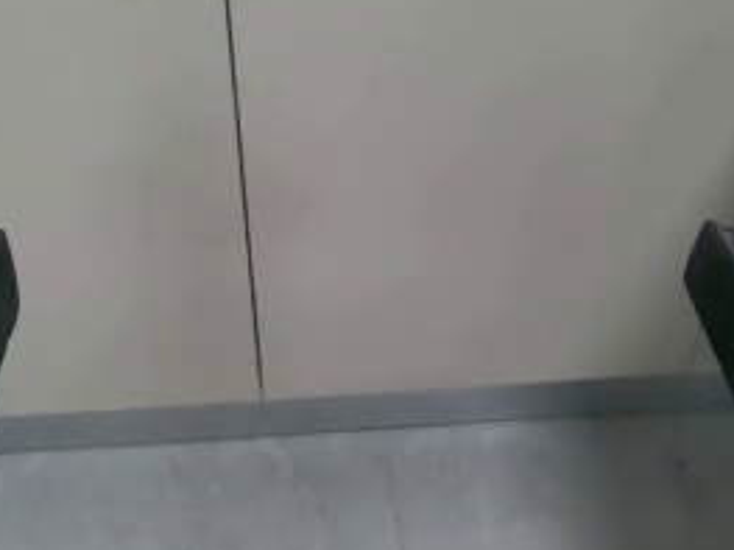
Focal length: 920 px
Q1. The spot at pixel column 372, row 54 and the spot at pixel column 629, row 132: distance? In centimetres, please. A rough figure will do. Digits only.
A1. 21

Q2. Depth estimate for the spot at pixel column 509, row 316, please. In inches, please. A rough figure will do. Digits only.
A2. 33

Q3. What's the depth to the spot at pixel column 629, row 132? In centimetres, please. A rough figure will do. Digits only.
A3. 72

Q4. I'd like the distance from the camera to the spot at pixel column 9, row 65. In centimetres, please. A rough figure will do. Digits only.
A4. 62

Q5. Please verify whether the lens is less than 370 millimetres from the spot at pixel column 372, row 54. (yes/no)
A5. no

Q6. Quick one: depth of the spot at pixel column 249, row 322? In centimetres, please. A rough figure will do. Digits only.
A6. 80

